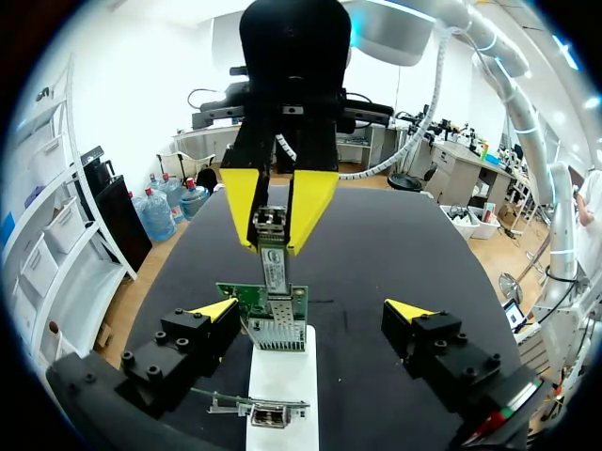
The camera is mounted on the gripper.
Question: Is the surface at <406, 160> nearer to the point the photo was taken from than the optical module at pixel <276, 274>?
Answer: no

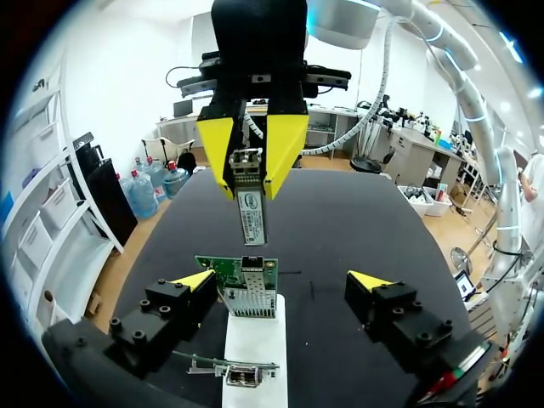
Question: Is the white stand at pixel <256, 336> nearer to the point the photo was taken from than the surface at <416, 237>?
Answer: yes

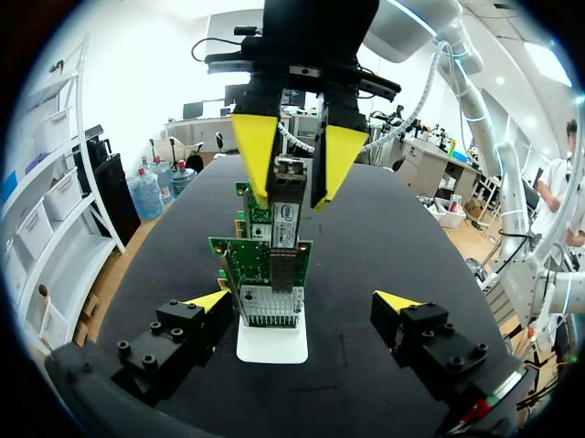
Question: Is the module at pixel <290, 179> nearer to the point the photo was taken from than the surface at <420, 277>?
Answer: yes

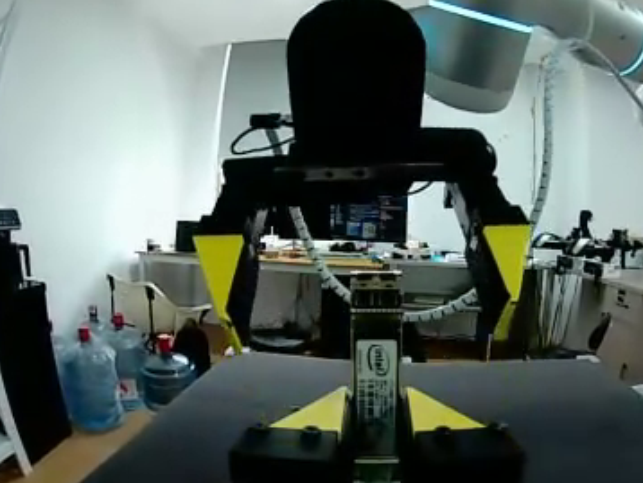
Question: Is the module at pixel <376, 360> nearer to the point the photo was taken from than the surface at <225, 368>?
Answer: yes

